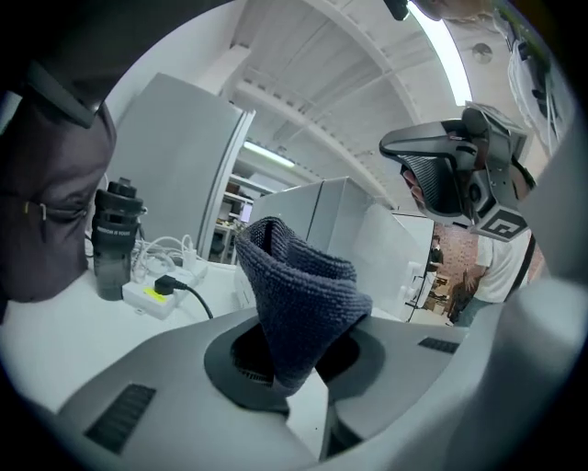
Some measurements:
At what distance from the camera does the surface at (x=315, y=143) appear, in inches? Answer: 104.8 inches
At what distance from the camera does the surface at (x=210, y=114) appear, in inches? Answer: 18.5 inches
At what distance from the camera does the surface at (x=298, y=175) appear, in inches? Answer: 166.6 inches
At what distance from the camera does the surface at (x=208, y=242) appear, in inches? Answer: 22.5 inches
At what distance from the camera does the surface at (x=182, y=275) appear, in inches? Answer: 10.6 inches
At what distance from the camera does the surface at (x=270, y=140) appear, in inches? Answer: 115.5 inches
